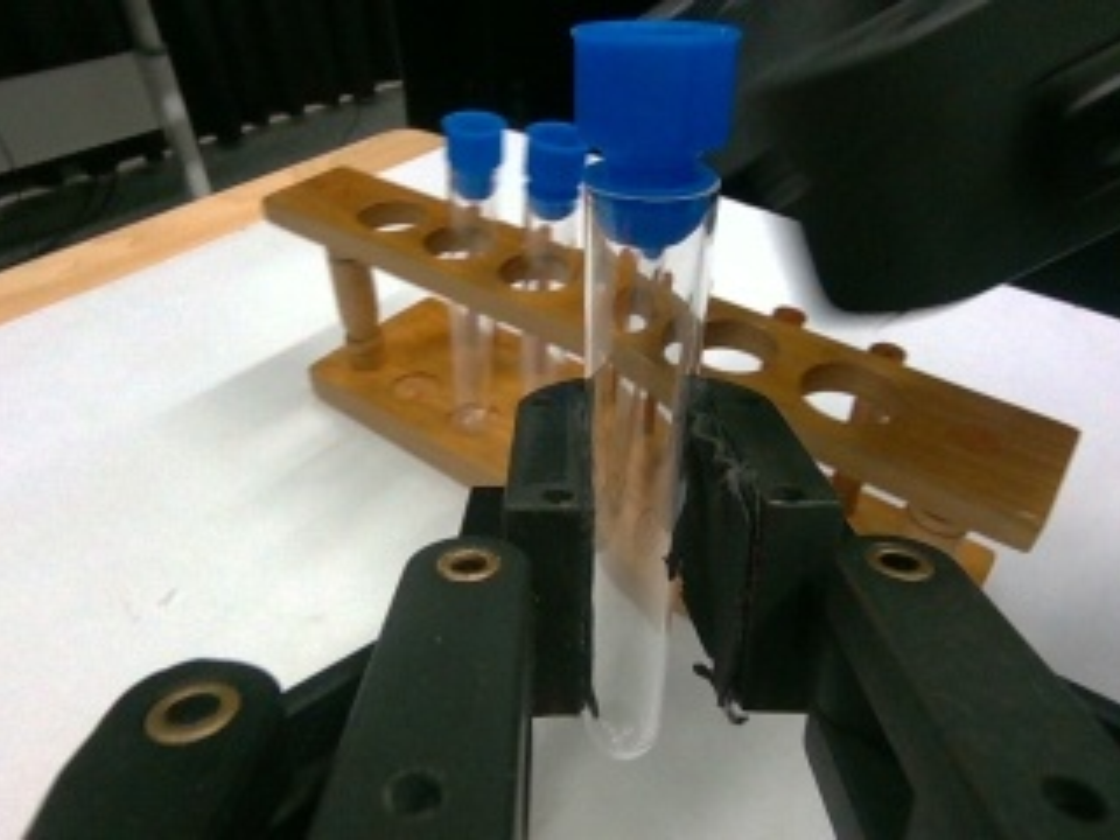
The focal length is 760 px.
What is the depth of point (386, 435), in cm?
28.6
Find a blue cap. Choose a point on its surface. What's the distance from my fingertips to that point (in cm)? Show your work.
Where the fingertips would meet: pixel (631, 472), depth ≈ 11.4 cm
Blue cap: pixel (470, 127), depth ≈ 20.0 cm
Ahead = object depth - fingertip depth = 20.0 - 11.4 = 8.6 cm
Right of the fingertips ≈ -3.5 cm
Down from the fingertips ≈ -8.5 cm
Distance = √(ahead² + right² + down²) = √(8.6² + (-3.5)² + (-8.5)²) = 12.6 cm
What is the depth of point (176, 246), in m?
0.445
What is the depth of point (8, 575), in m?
0.239
